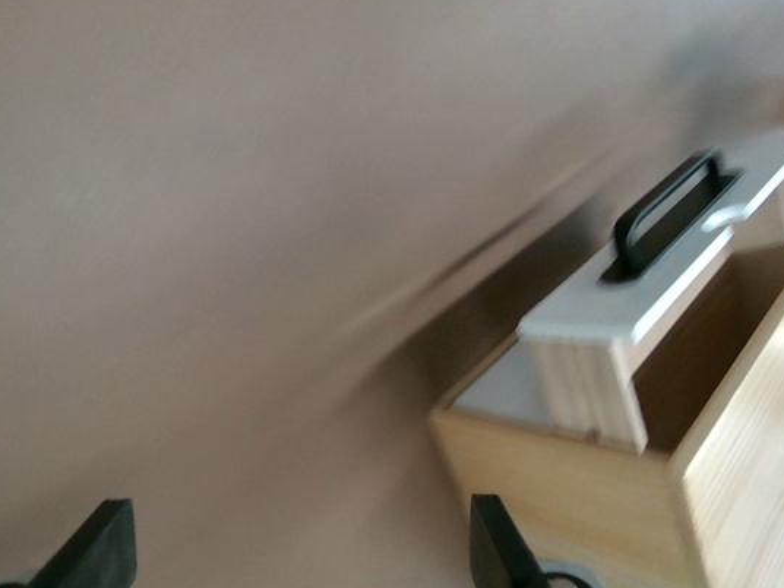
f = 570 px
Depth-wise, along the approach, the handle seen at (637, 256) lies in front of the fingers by 22 cm.
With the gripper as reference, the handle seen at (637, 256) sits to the right.
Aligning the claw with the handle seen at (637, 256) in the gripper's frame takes 21 cm right and 7 cm up.
